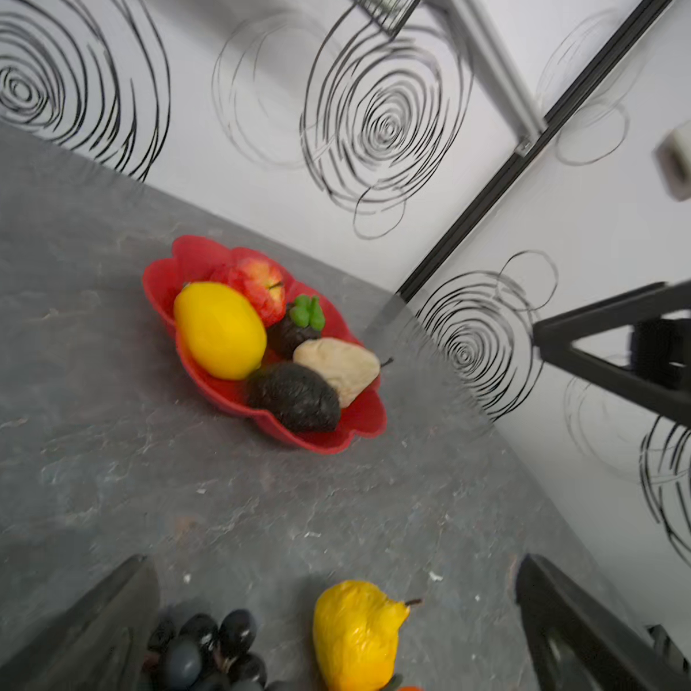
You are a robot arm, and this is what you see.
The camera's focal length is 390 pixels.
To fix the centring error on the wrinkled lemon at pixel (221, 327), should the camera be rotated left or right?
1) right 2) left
2) left

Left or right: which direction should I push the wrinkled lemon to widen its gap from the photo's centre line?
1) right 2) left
2) left

